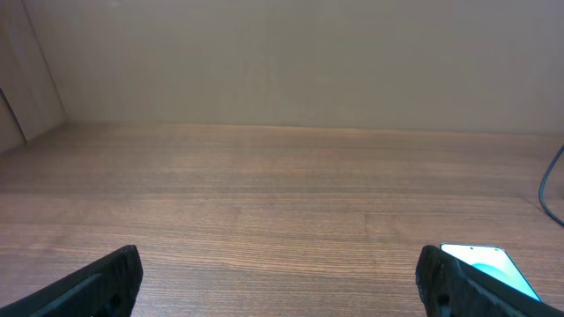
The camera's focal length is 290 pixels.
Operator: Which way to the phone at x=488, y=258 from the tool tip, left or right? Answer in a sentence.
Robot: To line up with the phone at x=488, y=258, the gripper must shift right.
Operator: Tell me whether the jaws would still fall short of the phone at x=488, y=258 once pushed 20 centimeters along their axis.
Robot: No.
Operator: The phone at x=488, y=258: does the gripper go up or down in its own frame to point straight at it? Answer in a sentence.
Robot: For pointing at the phone at x=488, y=258, the required vertical shift in the gripper's own frame is down.
